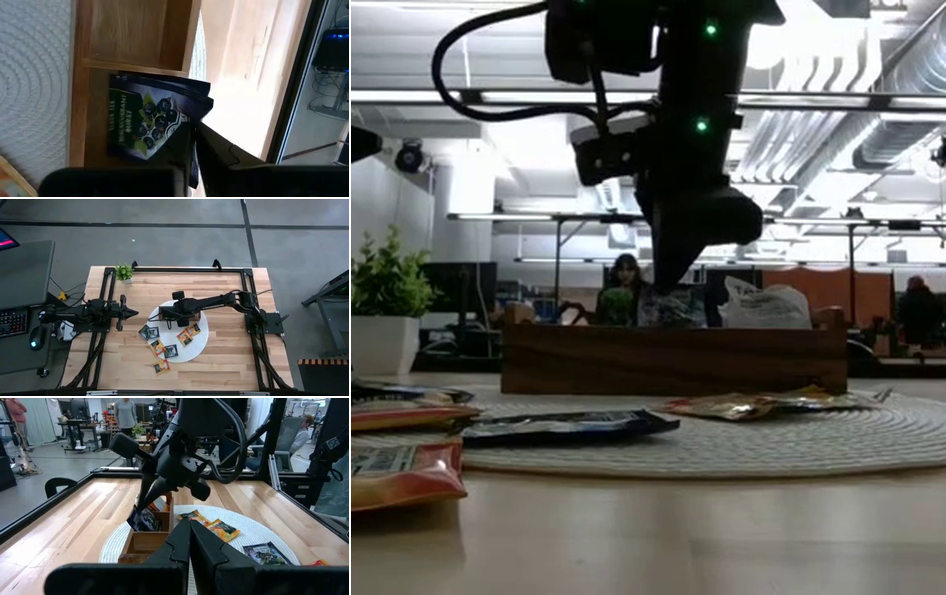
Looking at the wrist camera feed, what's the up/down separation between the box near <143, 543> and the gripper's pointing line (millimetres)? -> 128 mm down
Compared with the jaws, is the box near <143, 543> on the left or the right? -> Left
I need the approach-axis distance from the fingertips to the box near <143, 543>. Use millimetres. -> Approximately 172 mm
